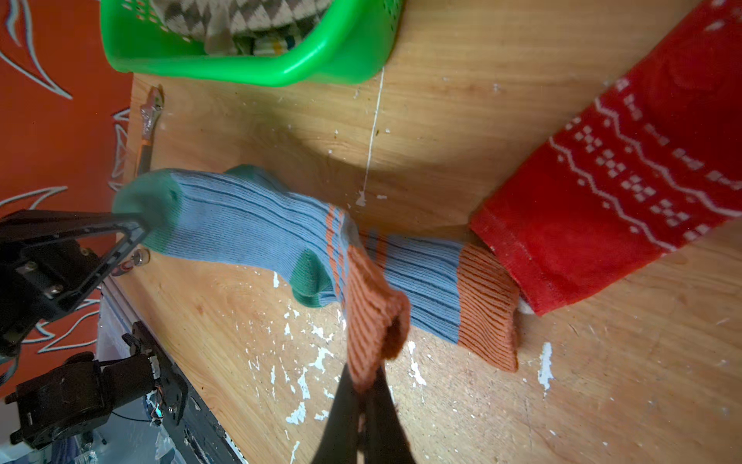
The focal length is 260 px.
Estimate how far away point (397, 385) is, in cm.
22.2
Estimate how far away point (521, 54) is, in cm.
17.3
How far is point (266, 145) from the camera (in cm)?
30.9
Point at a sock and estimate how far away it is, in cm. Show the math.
Position in the image: (457, 284)
Edges: (424, 329), (467, 244)
Span in the image = sqrt((467 - 424)^2 + (329 - 244)^2) = 95 px
Physical span ≈ 6.3 cm
Distance from the camera = focal length * physical span / span in the image = 260 * 6.3 / 95 = 17.2 cm
